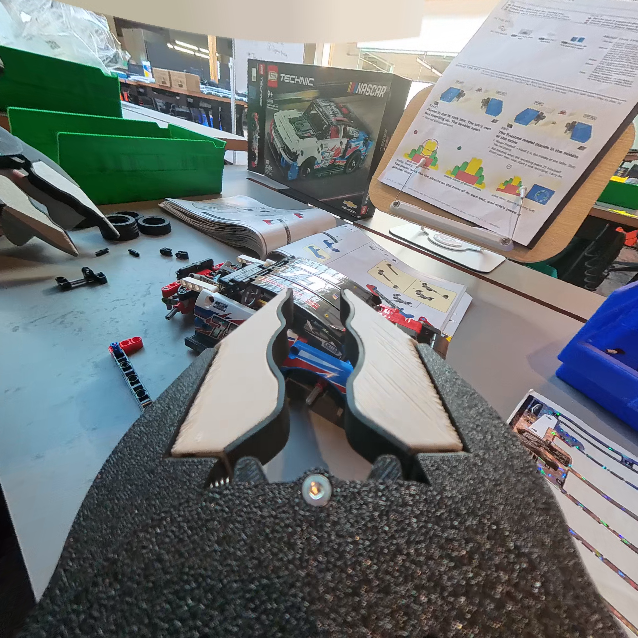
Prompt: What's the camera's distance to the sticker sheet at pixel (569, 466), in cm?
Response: 20.9 cm

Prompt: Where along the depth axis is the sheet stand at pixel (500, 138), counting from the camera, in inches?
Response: 17.3 in

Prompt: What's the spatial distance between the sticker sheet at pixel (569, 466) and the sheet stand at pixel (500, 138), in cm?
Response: 48.3 cm

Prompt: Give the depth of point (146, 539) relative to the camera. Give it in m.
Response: 0.045 m

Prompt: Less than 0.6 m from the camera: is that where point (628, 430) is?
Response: yes

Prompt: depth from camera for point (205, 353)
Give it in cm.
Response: 9.1 cm

